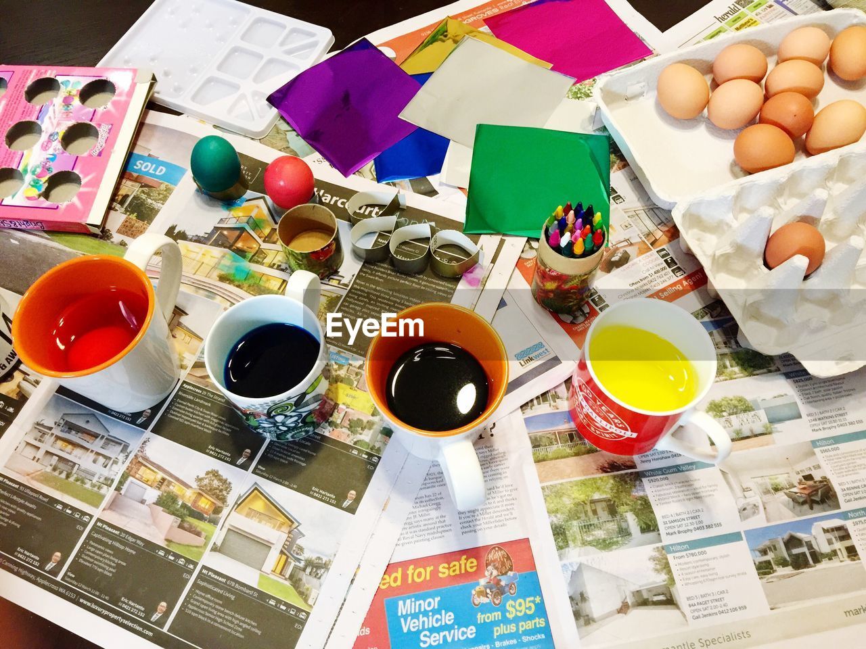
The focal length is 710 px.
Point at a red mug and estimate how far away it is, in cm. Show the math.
Location: (636, 420)
Endpoints: (637, 299), (655, 447)
Size in pixels = sqrt((655 - 637)^2 + (447 - 299)^2) = 149 px
Actual size: about 9.0 cm
Depth = focal length * actual size / size in pixels = 710 * 9.0 / 149 = 42.9 cm
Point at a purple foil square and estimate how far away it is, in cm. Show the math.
Location: (349, 105)
Endpoints: (285, 119), (420, 86)
Size in pixels = sqrt((420 - 285)^2 + (119 - 86)^2) = 139 px
Actual size: about 11.7 cm
Depth = focal length * actual size / size in pixels = 710 * 11.7 / 139 = 59.8 cm
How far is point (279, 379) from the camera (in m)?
0.442
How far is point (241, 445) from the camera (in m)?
0.477
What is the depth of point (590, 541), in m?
0.449
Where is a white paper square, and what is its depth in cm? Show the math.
Location: (485, 92)
Endpoints: (404, 108), (574, 80)
Size in pixels = sqrt((574 - 404)^2 + (108 - 80)^2) = 172 px
Actual size: about 14.5 cm
Depth = focal length * actual size / size in pixels = 710 * 14.5 / 172 = 59.9 cm
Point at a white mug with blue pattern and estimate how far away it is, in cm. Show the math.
Location: (294, 400)
Endpoints: (268, 296), (284, 439)
Size in pixels = sqrt((284 - 268)^2 + (439 - 296)^2) = 144 px
Actual size: about 8.9 cm
Depth = focal length * actual size / size in pixels = 710 * 8.9 / 144 = 43.9 cm
